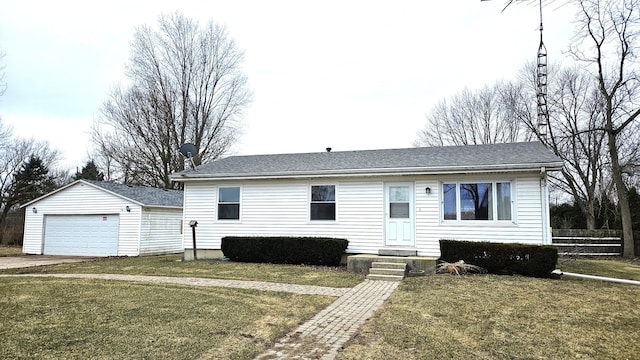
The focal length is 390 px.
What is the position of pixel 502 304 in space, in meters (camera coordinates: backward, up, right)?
(-6.78, -2.19, 3.21)

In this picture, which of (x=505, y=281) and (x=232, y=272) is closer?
(x=505, y=281)

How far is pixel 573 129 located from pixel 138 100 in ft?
92.0

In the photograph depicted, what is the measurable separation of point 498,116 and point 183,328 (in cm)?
2847

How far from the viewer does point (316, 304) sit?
6.83m

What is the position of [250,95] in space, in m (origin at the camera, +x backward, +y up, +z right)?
(-29.16, 6.39, -5.26)

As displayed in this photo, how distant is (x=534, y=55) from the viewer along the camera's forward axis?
79.0 ft

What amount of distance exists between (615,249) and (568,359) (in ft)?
57.3

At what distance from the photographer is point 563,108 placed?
78.8 feet

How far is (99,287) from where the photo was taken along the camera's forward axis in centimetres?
830

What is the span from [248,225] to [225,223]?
905 millimetres

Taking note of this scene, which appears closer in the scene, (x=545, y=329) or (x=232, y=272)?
(x=545, y=329)

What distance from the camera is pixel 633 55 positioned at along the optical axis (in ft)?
57.4

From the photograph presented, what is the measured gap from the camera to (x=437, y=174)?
456 inches

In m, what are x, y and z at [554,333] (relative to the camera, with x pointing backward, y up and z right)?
(-5.17, -2.06, 3.15)

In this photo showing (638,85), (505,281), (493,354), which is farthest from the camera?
(638,85)

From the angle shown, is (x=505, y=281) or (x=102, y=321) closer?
(x=102, y=321)

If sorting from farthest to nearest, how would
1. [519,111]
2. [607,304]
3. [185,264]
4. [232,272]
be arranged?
[519,111], [185,264], [232,272], [607,304]

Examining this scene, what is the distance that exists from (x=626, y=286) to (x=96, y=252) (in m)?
19.5

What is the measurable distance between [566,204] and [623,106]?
10.1m

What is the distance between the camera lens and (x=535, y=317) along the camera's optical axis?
5961 mm

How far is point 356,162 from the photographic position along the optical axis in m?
13.4

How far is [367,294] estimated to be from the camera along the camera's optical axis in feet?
25.7
